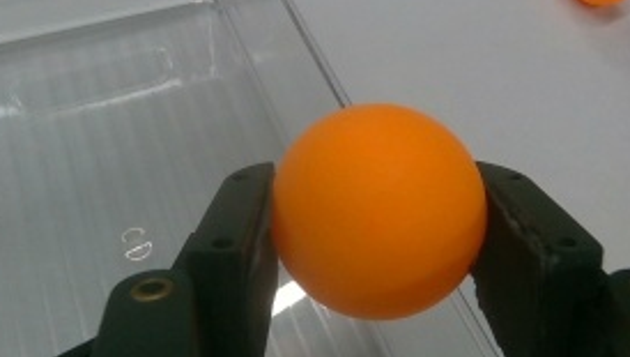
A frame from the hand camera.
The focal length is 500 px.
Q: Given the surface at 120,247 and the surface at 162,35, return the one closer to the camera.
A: surface at 120,247
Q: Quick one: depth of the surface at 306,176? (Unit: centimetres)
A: 7.3
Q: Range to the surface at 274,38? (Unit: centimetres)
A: 26.5
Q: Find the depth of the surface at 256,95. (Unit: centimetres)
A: 24.6
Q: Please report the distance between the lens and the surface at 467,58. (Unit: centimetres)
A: 27.4
